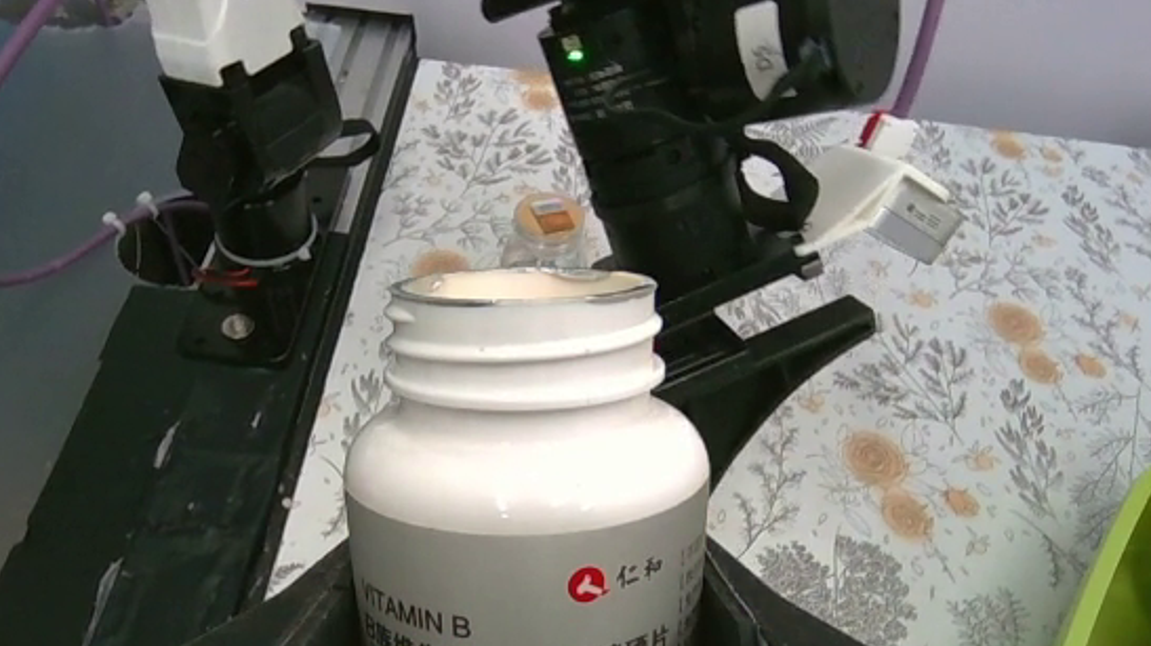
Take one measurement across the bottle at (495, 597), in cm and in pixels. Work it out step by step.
Actual size ~ 4.4 cm
Opposite edges: (358, 597), (697, 597)
Size in the image = 697 - 358 = 339 px
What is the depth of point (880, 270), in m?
0.602
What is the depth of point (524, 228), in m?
0.455
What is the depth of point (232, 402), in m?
0.485
